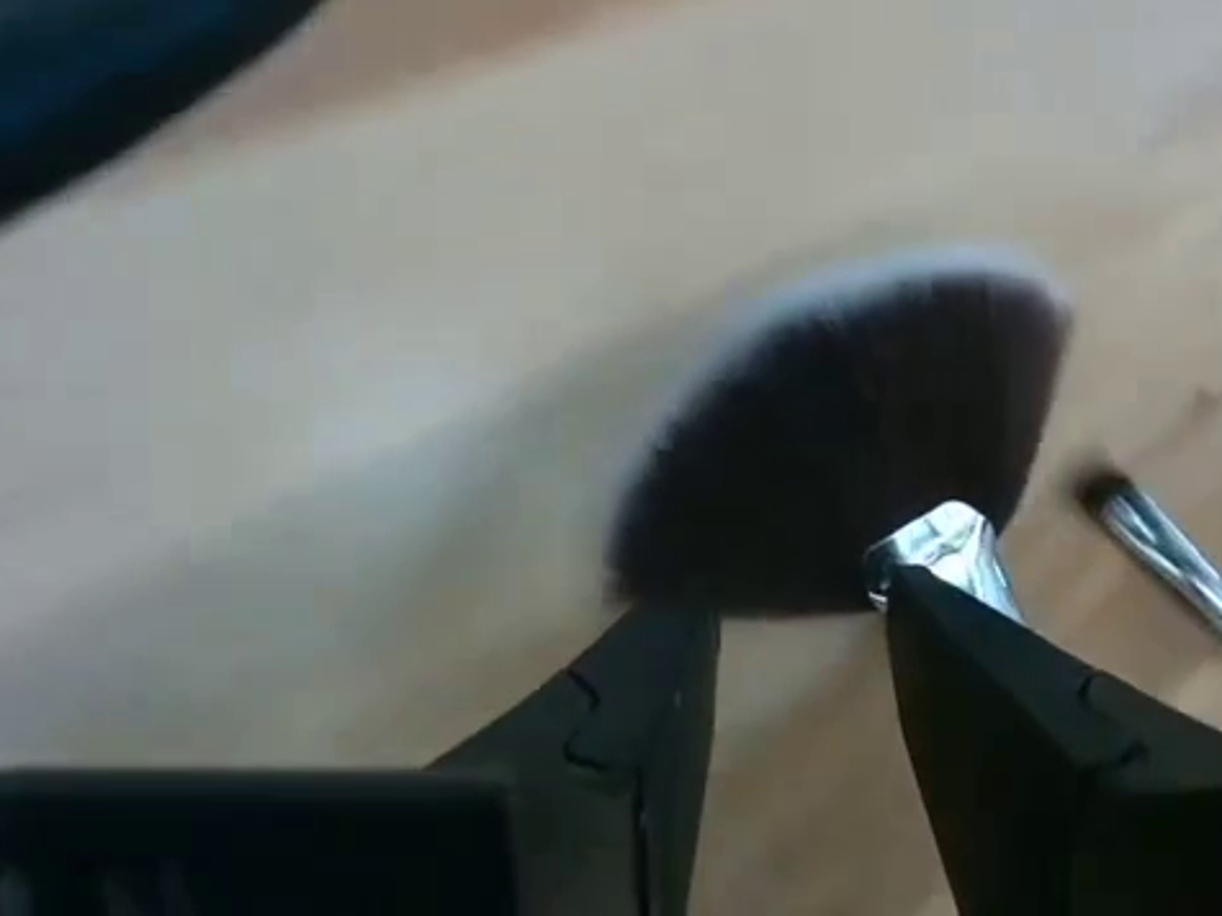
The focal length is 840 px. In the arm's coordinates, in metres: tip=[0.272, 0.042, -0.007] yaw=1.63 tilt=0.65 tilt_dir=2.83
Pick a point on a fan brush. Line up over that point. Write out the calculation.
Fan brush: at (842, 467)
Spot straight below the gripper: (779, 612)
Error right in the picture ≈ 0.010 m
Error up in the picture ≈ 0.022 m
Picture right, in the arm's axes = (cos(yaw), sin(yaw)) = (cos(1.63), sin(1.63)) = (-0.059, 0.998)
Picture up, in the arm's axes = (-sin(yaw), cos(yaw)) = (-0.998, -0.059)
Move = error right * picture right + error up * picture up = 0.010 * (-0.059, 0.998) + 0.022 * (-0.998, -0.059) = (-0.023, 0.009) m
Goal = tip + move = (0.272, 0.042) + (-0.023, 0.009) = (0.249, 0.051) m
Distance to move = sqrt((-0.023)^2 + 0.009^2) = 0.025 m
Lined up to begin with (within 0.02 m)? 0.025 >= 0.02, so no
